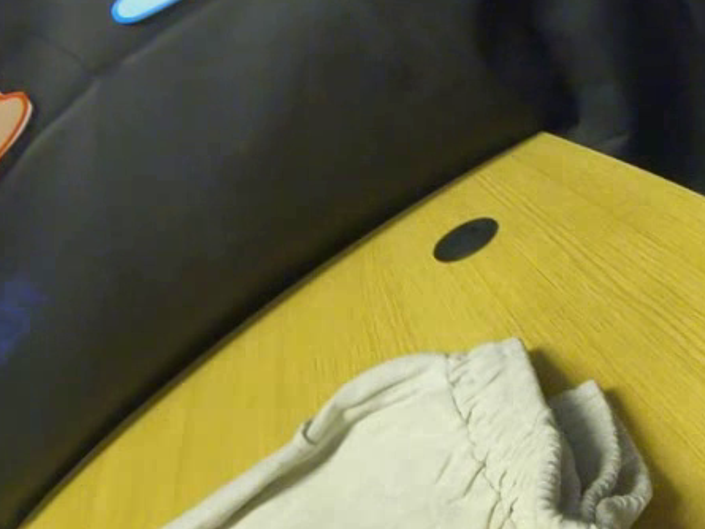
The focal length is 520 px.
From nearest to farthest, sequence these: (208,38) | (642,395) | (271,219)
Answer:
(642,395) → (208,38) → (271,219)

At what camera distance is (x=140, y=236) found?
1.593 feet

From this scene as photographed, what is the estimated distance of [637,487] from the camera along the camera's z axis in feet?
0.426

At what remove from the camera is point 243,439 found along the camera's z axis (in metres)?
0.350

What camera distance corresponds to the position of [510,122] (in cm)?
49.8

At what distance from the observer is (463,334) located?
290 mm

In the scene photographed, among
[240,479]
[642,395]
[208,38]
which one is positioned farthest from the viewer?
[208,38]

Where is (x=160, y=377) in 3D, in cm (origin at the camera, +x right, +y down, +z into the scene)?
(-23.5, 13.3, 56.1)

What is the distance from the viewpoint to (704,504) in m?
0.122

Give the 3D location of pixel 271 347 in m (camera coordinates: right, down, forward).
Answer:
(-0.073, 0.078, 0.442)

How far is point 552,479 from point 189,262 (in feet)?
1.462

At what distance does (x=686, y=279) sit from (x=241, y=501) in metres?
0.279

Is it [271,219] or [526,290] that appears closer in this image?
[526,290]

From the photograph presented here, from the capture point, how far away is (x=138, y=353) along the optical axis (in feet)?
1.790

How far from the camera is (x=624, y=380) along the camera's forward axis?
18.9 centimetres

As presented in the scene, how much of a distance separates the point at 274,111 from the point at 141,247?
0.634 ft

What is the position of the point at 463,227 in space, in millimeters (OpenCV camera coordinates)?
(89, -34, 408)

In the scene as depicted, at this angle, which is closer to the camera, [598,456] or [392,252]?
[598,456]

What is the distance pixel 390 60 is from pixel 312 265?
24.0 cm

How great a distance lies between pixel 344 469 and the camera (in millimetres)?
235

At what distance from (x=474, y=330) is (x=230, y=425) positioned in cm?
21.7

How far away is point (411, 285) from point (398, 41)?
261mm

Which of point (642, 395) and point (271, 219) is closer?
point (642, 395)
